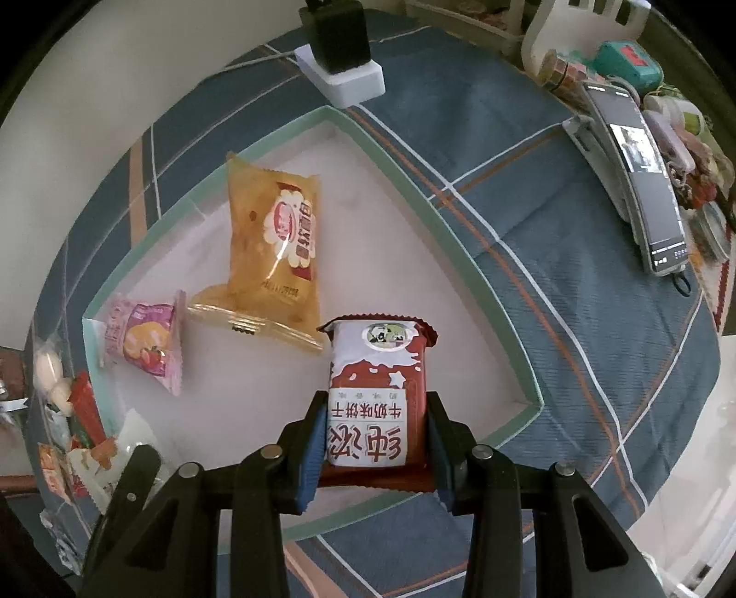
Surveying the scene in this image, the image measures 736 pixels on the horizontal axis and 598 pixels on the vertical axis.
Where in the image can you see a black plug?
(345, 60)

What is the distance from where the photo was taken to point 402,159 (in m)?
0.168

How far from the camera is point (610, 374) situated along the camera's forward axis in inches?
5.16

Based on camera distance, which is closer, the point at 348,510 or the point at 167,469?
the point at 348,510

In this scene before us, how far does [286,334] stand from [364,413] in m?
0.065

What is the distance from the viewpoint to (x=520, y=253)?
150 millimetres

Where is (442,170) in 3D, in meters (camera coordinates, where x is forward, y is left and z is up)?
(0.163, -0.046, 0.101)

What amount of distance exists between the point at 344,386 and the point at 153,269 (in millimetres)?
202

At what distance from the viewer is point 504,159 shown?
160 mm

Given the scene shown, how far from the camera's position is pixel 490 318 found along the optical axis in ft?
0.434

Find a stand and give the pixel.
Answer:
(606, 170)

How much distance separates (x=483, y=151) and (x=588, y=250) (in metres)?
0.100

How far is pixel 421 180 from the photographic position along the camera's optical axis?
6.46 inches

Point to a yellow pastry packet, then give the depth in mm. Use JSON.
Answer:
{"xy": [276, 244], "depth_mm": 115}

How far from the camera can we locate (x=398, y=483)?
0.099 meters

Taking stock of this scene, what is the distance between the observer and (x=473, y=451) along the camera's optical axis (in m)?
0.075

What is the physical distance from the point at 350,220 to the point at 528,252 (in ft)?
0.364

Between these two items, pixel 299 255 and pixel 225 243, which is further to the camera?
pixel 225 243

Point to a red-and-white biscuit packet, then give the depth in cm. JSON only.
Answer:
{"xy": [377, 396], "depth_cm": 10.1}

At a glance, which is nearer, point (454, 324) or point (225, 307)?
point (225, 307)

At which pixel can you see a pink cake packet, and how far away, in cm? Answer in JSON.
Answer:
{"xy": [143, 345], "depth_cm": 13.6}

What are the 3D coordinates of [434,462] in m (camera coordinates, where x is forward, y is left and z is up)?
(0.088, -0.022, -0.048)
